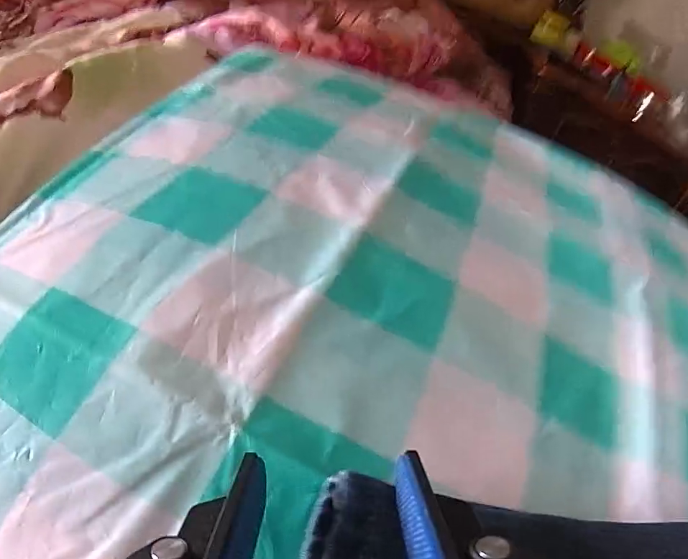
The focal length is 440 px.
Is it the case that the spot at pixel <210, 470> is closer to the camera than the teal-and-white checked cloth at <262, 242>?
Yes
What is the distance between the spot at pixel <494, 416> and the teal-and-white checked cloth at <262, 242>, measured point to point, in centimetres?
14.2 centimetres
i need the depth for the spot at pixel <684, 395>
Give it in centimetres.
22.6 centimetres
What's the range from the camera to the spot at pixel <482, 314>, in centimetres?
23.1 centimetres
